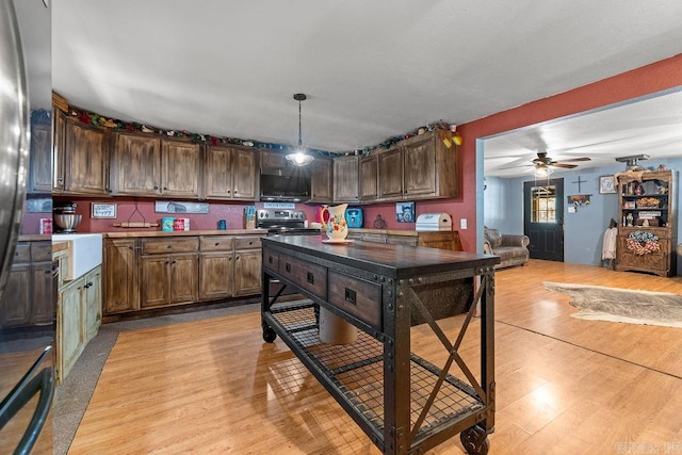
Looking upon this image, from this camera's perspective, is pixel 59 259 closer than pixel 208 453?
No

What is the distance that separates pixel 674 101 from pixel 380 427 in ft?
13.8

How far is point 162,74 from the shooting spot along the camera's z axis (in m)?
2.39

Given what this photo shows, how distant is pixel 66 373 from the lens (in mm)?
2111

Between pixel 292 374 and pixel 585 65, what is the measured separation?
3.10m

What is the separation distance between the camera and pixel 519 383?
2.07 meters

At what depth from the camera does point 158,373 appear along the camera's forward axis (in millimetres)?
2182

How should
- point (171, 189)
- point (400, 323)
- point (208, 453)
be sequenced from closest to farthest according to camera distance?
point (400, 323) < point (208, 453) < point (171, 189)

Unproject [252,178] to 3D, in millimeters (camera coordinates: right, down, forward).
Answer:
(-1266, -697, 4348)

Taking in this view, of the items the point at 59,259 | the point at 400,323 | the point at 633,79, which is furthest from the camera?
the point at 633,79

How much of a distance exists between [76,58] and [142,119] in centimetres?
135

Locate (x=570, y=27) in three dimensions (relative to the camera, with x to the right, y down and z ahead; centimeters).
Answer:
(136, -119, 181)

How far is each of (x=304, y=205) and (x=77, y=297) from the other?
3.24 m

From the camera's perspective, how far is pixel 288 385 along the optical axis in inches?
80.4

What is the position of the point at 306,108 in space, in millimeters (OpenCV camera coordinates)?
(-355, -1223, 3133)

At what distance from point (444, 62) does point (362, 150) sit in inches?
107

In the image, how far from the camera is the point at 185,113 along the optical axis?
3.24 metres

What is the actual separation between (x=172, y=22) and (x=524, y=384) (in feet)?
10.4

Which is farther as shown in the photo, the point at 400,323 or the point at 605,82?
the point at 605,82

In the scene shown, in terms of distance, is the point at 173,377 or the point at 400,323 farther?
the point at 173,377

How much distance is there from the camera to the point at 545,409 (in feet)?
5.81

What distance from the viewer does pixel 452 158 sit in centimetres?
369

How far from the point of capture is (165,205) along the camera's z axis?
13.4 ft
